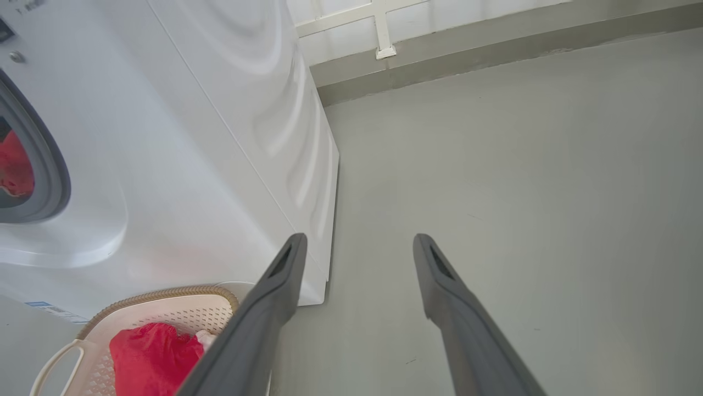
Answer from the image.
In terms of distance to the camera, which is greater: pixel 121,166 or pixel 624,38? Of pixel 121,166 and pixel 624,38, the one with the larger depth is pixel 624,38.
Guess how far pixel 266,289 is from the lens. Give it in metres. Pixel 266,289 lies at roughly 0.075 m from the camera.
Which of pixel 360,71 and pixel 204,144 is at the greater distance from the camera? Comparing pixel 204,144 and pixel 360,71, the more distant object is pixel 360,71.
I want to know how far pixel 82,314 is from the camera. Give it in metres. Judging by eye, pixel 82,314 is 0.491 m from the camera.
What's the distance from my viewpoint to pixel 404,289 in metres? Judging by eye, pixel 404,289 is 0.429 m from the camera.
